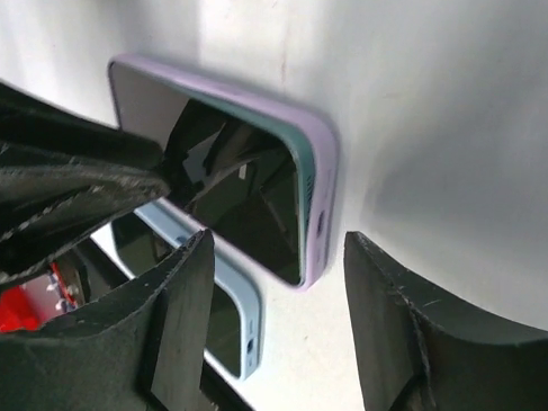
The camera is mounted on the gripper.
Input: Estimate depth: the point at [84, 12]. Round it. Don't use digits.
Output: twenty-six centimetres
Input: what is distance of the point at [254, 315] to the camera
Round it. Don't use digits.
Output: twenty-three centimetres
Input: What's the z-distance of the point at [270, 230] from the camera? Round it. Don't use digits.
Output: eighteen centimetres
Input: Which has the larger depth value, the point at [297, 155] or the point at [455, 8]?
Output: the point at [297, 155]
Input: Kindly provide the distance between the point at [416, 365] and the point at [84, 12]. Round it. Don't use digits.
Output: twenty-seven centimetres
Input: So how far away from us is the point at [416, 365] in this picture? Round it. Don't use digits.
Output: seven centimetres
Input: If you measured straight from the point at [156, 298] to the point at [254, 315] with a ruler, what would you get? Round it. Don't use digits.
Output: fifteen centimetres
